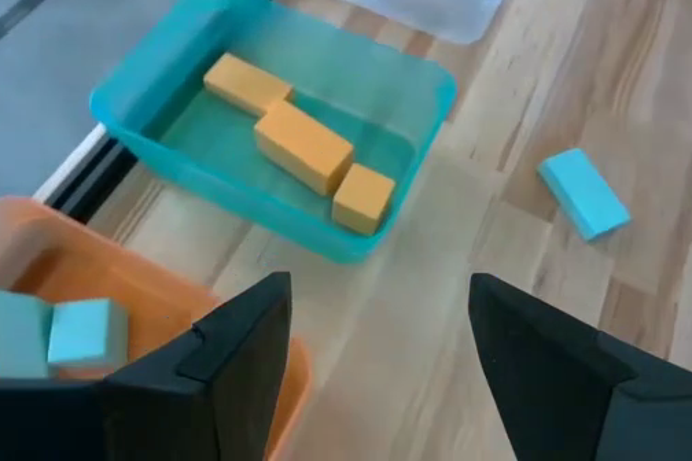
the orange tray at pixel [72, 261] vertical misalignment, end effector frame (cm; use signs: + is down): 6.2
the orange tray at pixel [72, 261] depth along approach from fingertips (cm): 14.9
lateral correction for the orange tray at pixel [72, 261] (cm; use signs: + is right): -18.0
